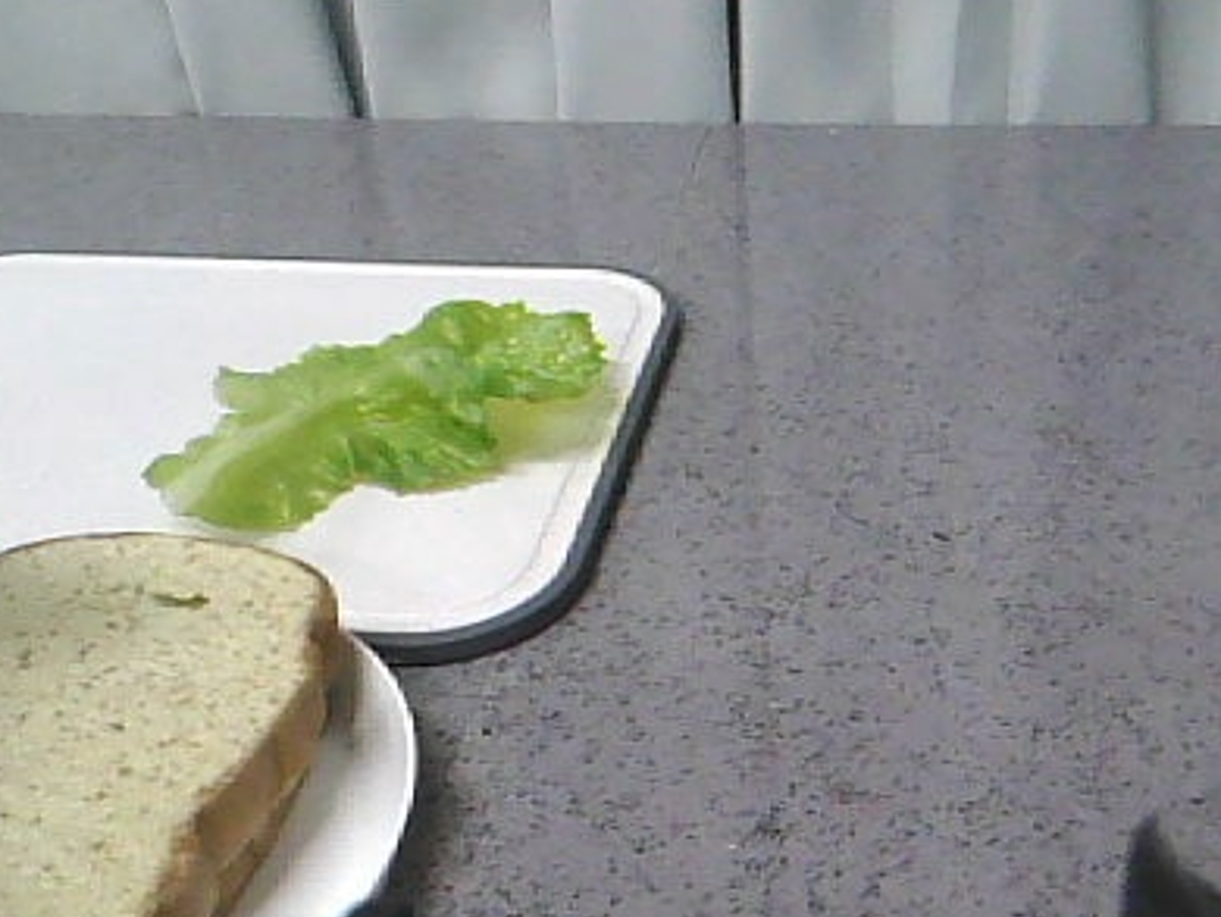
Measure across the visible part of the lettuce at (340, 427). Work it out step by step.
Real size ~ 15.0 cm
Edges: (153, 483), (603, 349)
Apparent size = sqrt((603 - 153)**2 + (483 - 349)**2) = 470 px
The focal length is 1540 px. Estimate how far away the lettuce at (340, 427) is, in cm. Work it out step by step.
Distance from the camera = focal length * real size / apparent size = 1540 * 15.0 / 470 = 49.1 cm
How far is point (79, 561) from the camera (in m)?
0.407
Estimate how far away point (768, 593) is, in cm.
45.3
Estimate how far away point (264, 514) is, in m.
0.478
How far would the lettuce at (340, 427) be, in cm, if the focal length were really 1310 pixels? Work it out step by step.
Distance from the camera = focal length * real size / apparent size = 1310 * 15.0 / 470 = 41.8 cm
